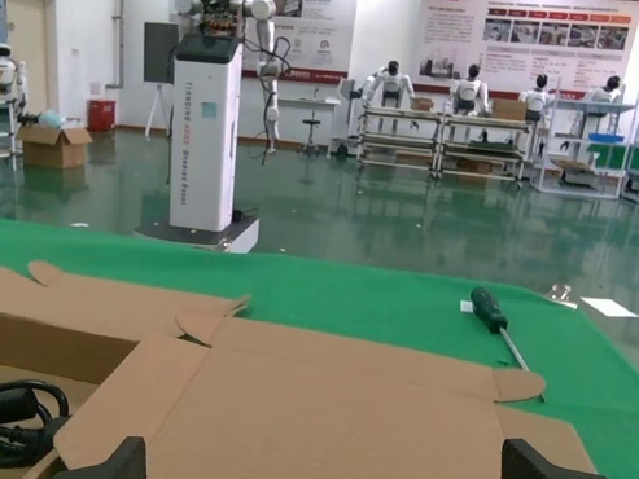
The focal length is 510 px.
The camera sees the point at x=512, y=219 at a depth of 462 cm.
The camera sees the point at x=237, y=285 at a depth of 71 cm.
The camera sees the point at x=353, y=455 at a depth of 36 cm.
